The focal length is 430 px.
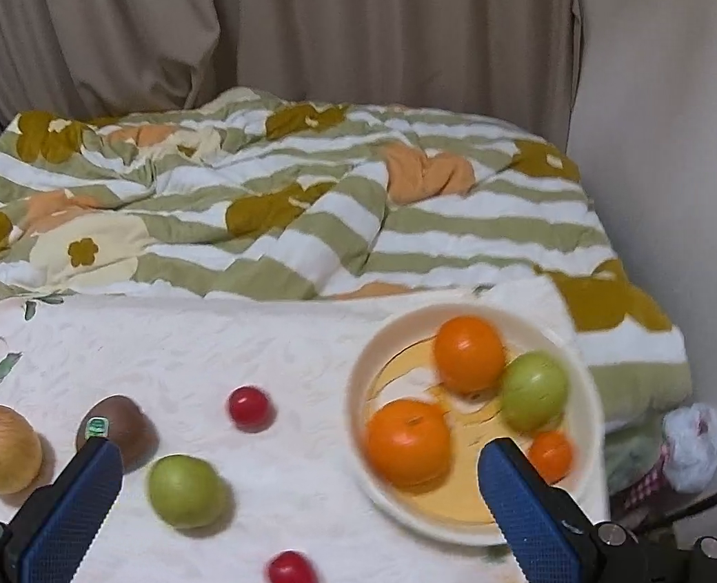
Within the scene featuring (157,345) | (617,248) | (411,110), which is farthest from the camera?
(411,110)

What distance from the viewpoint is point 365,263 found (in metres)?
0.717

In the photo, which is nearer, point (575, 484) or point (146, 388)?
point (575, 484)

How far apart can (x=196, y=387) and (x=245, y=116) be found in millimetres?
967

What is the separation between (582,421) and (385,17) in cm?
125.4

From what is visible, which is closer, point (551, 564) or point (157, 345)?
point (551, 564)

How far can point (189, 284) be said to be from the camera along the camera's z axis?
65.6cm

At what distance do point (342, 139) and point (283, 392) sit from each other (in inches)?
33.26

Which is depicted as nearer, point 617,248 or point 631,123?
point 631,123

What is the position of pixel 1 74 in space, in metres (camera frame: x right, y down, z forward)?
(-1.295, -0.875, 1.009)

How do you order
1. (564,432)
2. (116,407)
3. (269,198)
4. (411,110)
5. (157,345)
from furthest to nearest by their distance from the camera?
(411,110) > (269,198) > (157,345) > (564,432) > (116,407)

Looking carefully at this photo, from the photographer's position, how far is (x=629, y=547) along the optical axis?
6.1cm

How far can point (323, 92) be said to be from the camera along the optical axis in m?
1.328

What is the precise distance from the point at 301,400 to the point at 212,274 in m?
0.418

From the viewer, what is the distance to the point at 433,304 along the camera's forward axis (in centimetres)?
34.7

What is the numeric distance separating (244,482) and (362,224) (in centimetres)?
54.1

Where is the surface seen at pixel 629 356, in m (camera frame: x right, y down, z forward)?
(0.360, 0.076, 0.470)

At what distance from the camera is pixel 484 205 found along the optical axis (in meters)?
0.834

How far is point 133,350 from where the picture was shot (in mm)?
347

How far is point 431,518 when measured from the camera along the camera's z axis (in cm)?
23.9

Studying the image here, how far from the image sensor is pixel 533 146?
3.370 feet

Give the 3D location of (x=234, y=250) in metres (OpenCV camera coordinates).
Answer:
(-0.219, -0.076, 0.731)

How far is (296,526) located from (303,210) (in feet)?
1.955
